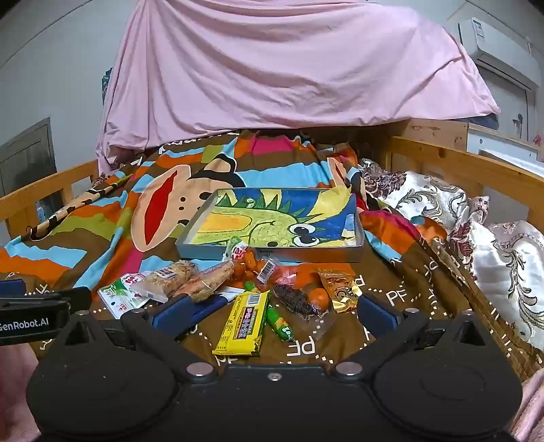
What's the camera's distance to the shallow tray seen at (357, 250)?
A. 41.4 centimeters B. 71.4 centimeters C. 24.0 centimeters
A. 41.4 centimeters
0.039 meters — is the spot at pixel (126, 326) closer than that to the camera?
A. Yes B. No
B. No
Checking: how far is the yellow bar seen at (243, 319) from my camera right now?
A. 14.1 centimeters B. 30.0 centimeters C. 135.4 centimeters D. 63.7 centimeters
B. 30.0 centimeters
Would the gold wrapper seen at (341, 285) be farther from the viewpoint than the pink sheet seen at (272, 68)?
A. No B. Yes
A. No
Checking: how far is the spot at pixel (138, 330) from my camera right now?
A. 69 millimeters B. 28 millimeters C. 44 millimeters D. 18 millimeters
A. 69 millimeters
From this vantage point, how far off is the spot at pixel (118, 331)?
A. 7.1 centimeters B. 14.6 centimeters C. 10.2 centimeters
A. 7.1 centimeters
